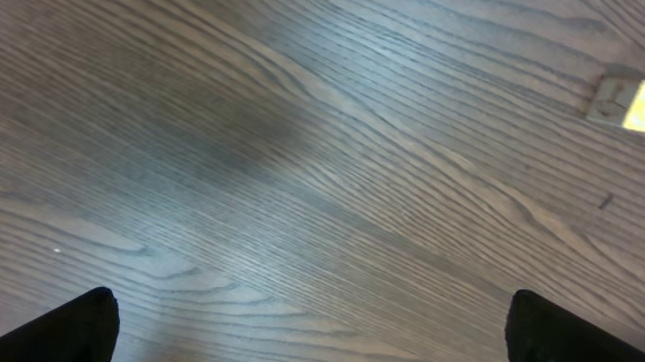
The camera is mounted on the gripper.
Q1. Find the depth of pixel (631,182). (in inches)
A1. Somewhere near 11.6 inches.

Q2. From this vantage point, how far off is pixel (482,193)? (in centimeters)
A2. About 28.2 centimeters.

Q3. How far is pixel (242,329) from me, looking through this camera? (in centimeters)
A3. Close to 29.9 centimeters.

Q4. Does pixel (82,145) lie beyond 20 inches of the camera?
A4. no

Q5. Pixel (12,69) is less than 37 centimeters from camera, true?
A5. yes

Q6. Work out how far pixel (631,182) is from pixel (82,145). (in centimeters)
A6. Approximately 39.7 centimeters.

